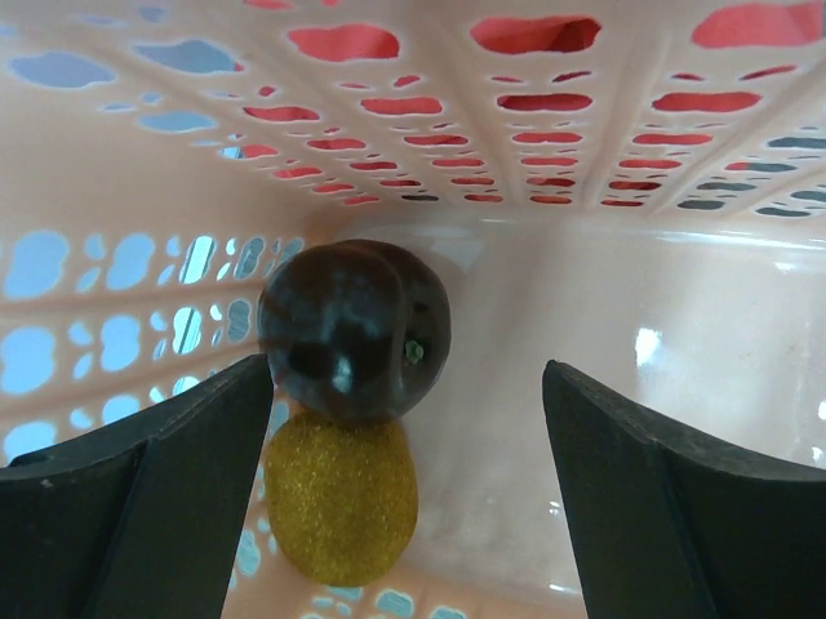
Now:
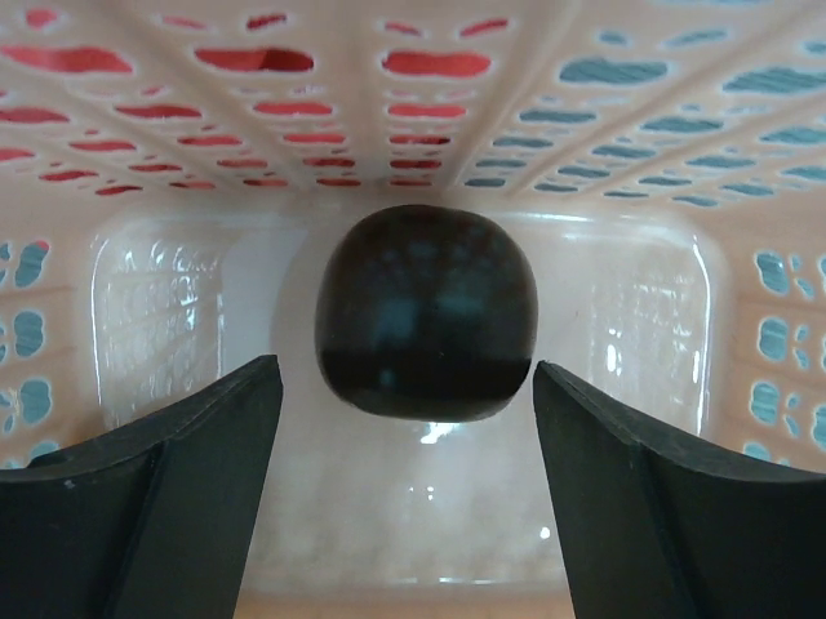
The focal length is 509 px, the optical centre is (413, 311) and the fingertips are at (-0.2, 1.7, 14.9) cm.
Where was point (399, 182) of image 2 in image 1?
[610, 202]
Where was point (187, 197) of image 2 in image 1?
[408, 208]
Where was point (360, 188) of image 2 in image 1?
[568, 206]
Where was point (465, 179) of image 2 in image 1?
[679, 201]
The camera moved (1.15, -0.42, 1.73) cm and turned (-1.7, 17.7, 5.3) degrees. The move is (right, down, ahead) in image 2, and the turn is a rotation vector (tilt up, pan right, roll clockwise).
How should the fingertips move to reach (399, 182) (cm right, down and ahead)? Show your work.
Same point in image 1: (610, 202)
Lens distortion: small
With the camera's turn undone = (610, 202) rotated by (1.7, -17.7, -5.3) degrees = (434, 184)
Disparity in x = 434 - 399 = 35 px
Pixels from centre = 434 - 413 = 21 px
Depth = (focal length * move right - pixels from centre * move ahead) / disparity = (509 * 1.15 - 21 * 1.73) / 35 = (585.35 - 36.33) / 35 = 549.02 / 35 = 15.7 cm
Right of the camera = (x - centre x) * depth / focal length = (399 - 413) * 15.7 / 509 = -0.4 cm
Down from the camera = (y - centre y) * depth / focal length = (182 - 311) * 15.7 / 509 = -4.0 cm
Offset = (right, down, depth) - fingertips = (-0.4, -4.0, 15.7) - (-0.2, 1.7, 14.9) = (-0.2, -5.7, 0.8) cm
Between the fingers? no
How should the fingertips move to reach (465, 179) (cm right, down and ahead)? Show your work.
Same point in image 1: (679, 201)
Lens distortion: small, but the shift is too small to rely on once the turn is undone
Depth: about 14.6 cm
Right of the camera = (x - centre x) * depth / focal length = (465 - 413) * 14.6 / 509 = 1.5 cm
Down from the camera = (y - centre y) * depth / focal length = (179 - 311) * 14.6 / 509 = -3.8 cm
Offset = (right, down, depth) - fingertips = (1.5, -3.8, 14.6) - (-0.2, 1.7, 14.9) = (1.7, -5.5, -0.3) cm
Between the fingers? no
